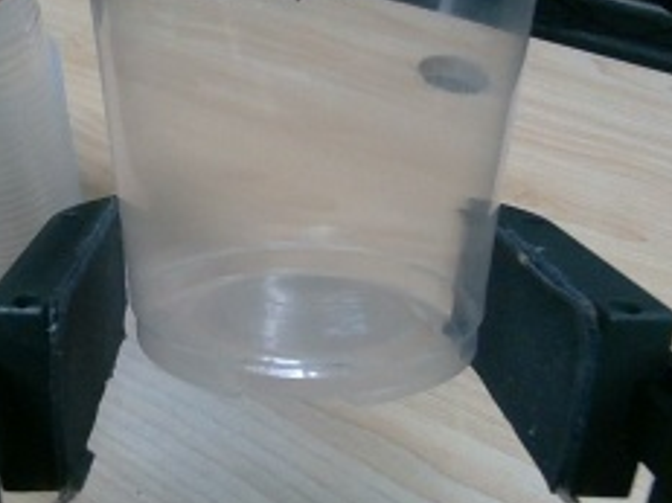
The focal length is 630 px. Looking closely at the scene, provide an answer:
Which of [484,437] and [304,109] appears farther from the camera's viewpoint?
[484,437]

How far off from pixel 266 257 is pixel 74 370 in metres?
0.027

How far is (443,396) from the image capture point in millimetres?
263

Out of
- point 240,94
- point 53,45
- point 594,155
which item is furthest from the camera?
point 594,155

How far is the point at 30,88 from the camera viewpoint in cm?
21.1

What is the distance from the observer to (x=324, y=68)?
67 mm

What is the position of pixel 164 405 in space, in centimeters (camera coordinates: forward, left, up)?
(23.6, 6.5, -5.9)

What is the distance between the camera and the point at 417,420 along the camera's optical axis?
254mm

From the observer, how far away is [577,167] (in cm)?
38.5

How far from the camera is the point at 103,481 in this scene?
212 mm

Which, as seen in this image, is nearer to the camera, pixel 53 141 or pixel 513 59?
pixel 513 59

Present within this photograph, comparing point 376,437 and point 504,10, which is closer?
point 504,10

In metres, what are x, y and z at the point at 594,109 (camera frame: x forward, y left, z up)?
(0.435, -0.164, 0.093)

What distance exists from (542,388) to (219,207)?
0.156 feet

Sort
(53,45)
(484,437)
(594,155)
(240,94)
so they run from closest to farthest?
(240,94) → (53,45) → (484,437) → (594,155)

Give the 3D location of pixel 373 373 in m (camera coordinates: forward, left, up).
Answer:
(0.083, -0.004, -0.015)

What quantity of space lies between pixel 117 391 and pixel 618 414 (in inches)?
7.73

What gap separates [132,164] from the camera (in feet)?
0.253

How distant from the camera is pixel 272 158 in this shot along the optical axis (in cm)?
7.1

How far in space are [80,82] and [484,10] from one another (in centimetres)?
35.3

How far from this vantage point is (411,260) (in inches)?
3.15

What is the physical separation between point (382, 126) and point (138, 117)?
29mm
